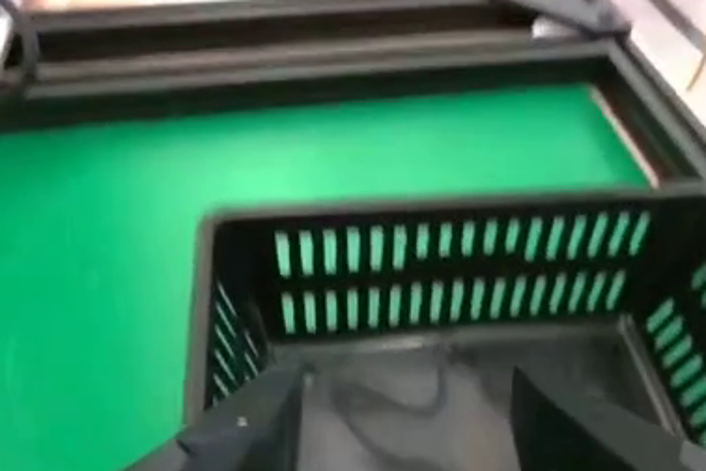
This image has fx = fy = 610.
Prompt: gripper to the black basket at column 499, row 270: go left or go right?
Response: right

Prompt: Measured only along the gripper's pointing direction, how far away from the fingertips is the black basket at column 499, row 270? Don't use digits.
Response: ten centimetres

